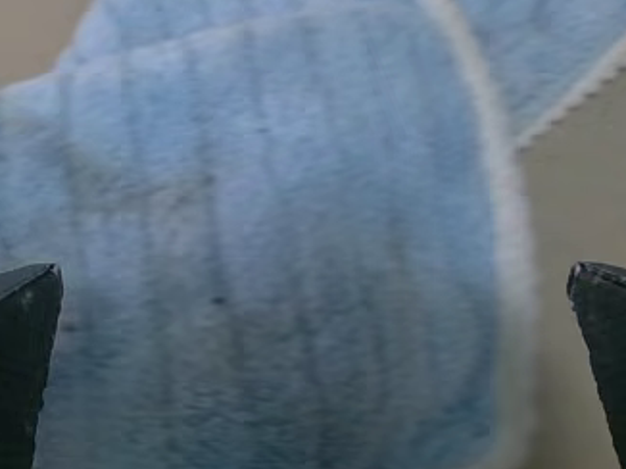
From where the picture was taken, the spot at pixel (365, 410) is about 11 centimeters away.
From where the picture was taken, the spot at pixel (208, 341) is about 11 centimeters away.
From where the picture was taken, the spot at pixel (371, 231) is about 12 centimeters away.
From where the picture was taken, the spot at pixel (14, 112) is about 12 centimeters away.
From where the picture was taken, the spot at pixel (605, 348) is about 10 centimeters away.
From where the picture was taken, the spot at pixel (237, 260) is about 11 centimeters away.
